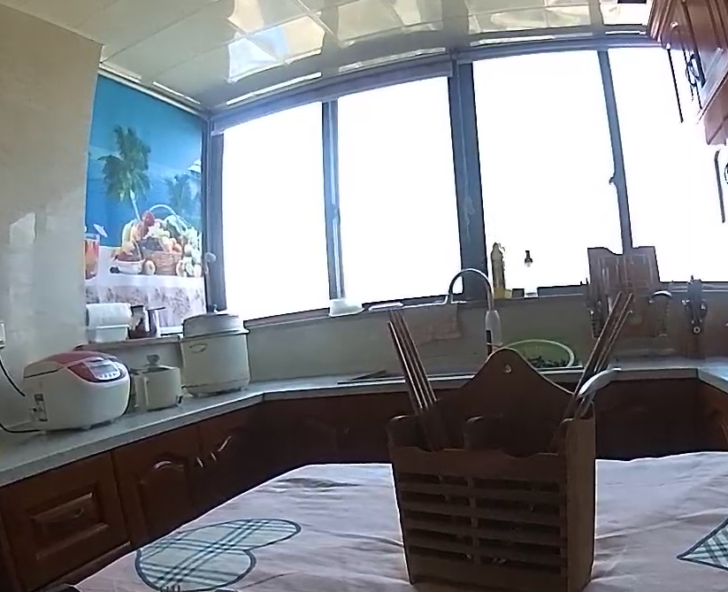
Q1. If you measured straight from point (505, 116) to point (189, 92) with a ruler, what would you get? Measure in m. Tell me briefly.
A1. It's about 1.62 meters.

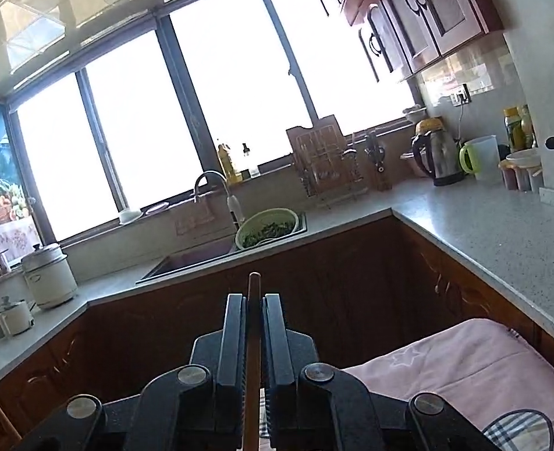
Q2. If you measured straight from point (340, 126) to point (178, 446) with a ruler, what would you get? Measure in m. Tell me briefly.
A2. It's about 1.90 meters.

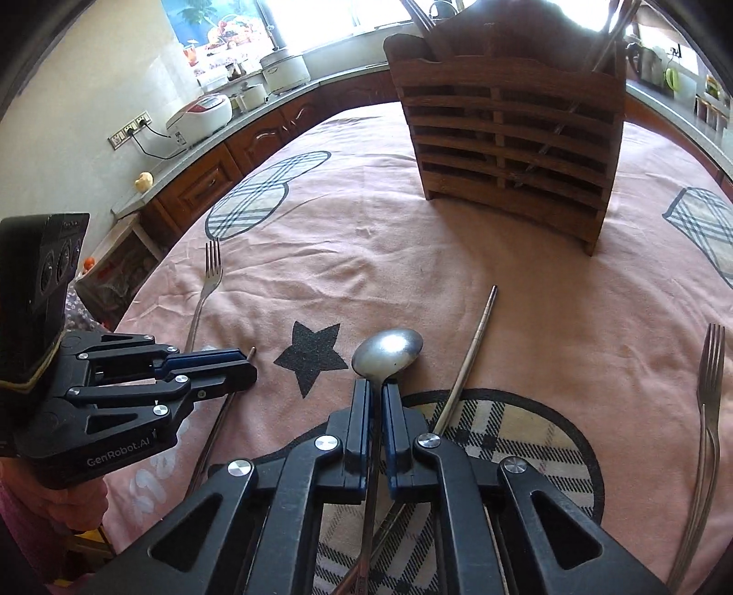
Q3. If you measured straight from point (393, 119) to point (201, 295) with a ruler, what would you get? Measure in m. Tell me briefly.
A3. It's about 0.39 meters.

